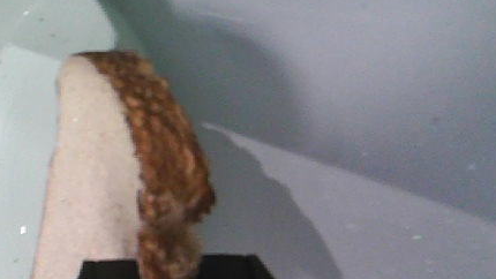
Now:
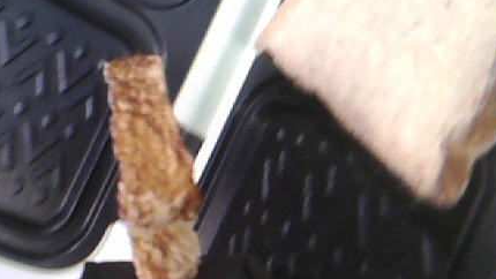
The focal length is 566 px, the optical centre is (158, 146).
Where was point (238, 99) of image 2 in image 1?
out of view
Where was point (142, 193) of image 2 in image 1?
moved
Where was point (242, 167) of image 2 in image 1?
out of view
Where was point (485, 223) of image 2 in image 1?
out of view
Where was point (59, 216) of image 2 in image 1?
out of view
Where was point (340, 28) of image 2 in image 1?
out of view
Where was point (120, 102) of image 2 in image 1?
moved
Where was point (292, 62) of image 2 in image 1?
out of view
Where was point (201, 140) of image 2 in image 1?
out of view
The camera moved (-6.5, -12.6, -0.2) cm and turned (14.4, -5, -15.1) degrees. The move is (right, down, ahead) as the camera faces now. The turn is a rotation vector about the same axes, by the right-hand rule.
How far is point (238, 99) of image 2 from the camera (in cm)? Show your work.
Match in image 1: out of view, so can't triangulate
Depth: about 26.1 cm
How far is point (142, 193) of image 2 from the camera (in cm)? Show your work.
Match in image 1: it moved, so can't triangulate
Depth: about 11.2 cm
